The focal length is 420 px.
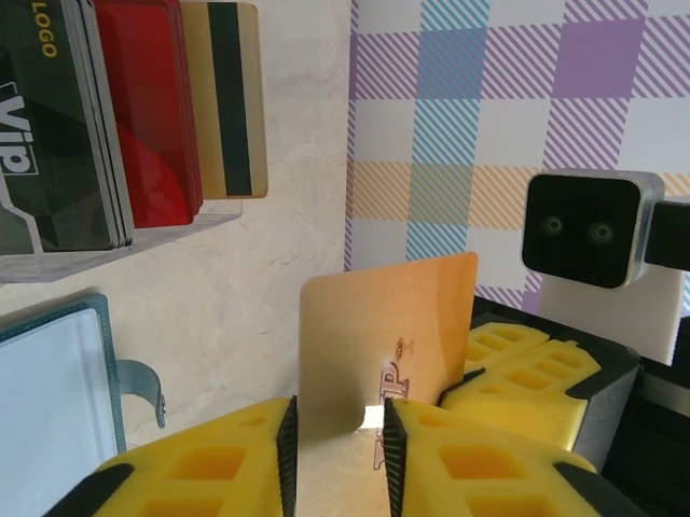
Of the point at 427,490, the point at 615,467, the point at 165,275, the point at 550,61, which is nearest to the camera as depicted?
the point at 427,490

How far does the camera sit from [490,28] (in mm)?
545

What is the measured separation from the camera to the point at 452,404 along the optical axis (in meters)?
0.110

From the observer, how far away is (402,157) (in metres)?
0.623

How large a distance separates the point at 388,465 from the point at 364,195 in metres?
0.587

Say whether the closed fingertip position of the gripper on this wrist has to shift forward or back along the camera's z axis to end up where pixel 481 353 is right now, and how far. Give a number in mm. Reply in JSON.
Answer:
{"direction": "forward", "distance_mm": 43}

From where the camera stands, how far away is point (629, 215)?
5.64 inches

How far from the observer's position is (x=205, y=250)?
303 mm

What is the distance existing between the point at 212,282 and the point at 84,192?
6.69 inches

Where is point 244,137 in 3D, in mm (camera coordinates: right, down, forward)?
(-46, -60, 205)

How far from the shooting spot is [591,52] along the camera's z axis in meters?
0.514

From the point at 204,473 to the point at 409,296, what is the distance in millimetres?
53

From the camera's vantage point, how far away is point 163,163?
0.580 ft

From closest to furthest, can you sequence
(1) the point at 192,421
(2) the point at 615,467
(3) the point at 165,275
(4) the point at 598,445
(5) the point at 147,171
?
(4) the point at 598,445 → (2) the point at 615,467 → (5) the point at 147,171 → (3) the point at 165,275 → (1) the point at 192,421

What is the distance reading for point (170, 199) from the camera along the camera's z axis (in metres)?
0.182

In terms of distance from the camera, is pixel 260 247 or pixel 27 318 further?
pixel 260 247

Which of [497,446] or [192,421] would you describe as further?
[192,421]

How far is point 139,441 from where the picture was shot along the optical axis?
26.2 cm

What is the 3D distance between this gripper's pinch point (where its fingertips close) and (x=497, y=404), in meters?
0.043

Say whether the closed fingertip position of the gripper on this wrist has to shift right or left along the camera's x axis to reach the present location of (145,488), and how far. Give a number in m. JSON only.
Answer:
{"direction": "left", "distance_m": 0.027}

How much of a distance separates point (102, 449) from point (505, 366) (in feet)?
0.722

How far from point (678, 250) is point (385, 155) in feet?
1.687

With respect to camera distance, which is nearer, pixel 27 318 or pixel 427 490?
pixel 427 490

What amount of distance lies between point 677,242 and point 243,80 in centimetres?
18.6

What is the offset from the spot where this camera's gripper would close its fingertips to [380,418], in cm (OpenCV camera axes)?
(0.9, 0.3, 0.8)

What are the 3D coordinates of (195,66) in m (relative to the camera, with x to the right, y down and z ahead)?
(-0.064, -0.086, 0.186)

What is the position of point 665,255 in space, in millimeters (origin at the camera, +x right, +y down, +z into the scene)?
(113, -1, 144)
